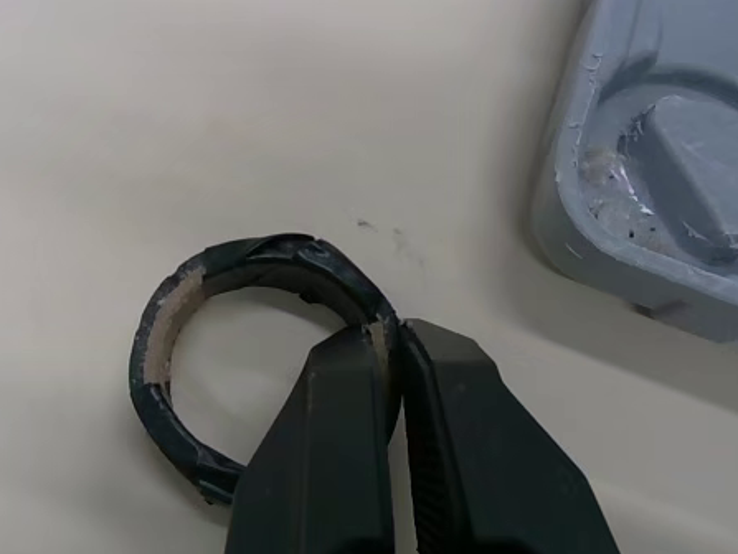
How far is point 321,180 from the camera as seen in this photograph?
12.2cm

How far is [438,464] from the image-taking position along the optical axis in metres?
0.07

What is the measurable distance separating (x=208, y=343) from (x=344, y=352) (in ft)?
0.11

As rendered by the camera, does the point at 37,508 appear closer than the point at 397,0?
Yes

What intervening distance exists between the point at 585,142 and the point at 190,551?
93mm

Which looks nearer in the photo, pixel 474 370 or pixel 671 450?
pixel 474 370

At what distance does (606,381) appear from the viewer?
0.365 feet

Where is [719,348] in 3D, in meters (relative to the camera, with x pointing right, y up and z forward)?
(0.061, -0.013, 0.116)

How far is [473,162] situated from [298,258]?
0.143 feet

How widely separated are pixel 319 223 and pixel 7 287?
5.7 cm

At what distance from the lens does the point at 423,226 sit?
0.12 m

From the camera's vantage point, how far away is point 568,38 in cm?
13.6

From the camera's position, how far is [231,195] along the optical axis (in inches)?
4.71

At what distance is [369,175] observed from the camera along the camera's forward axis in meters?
0.12

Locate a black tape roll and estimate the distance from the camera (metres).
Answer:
(253,258), 0.102 metres

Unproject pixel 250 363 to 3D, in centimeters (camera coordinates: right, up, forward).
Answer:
(-2.0, -1.5, 10.7)

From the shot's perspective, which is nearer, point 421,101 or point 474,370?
point 474,370

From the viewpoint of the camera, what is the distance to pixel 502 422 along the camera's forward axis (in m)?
0.07
